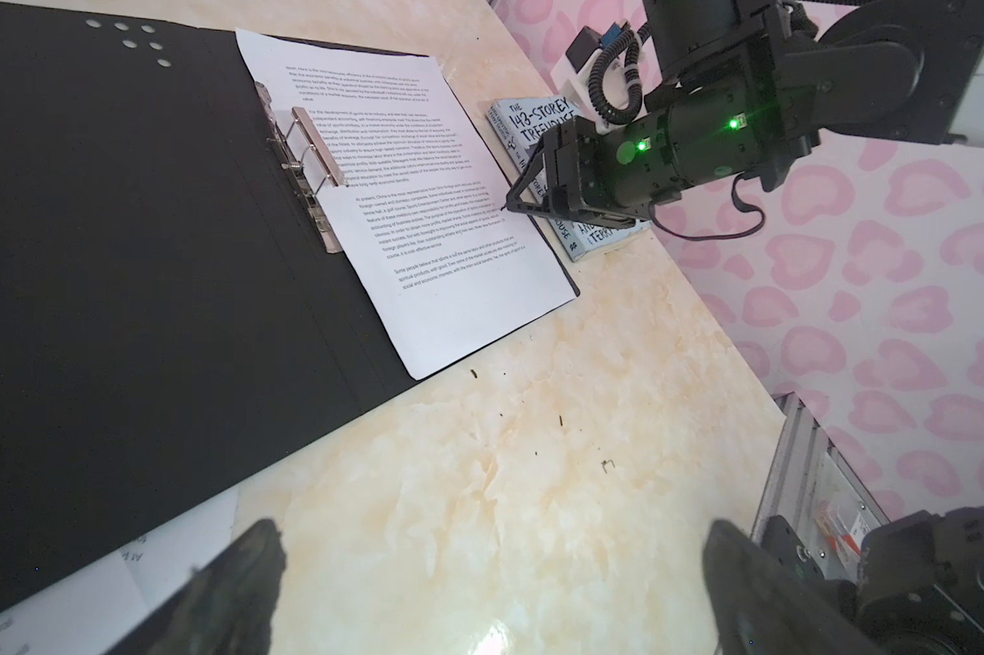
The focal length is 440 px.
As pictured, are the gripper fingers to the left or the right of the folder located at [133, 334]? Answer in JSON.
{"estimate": "right"}
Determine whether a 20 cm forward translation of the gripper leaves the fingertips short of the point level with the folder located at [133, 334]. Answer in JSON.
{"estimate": false}
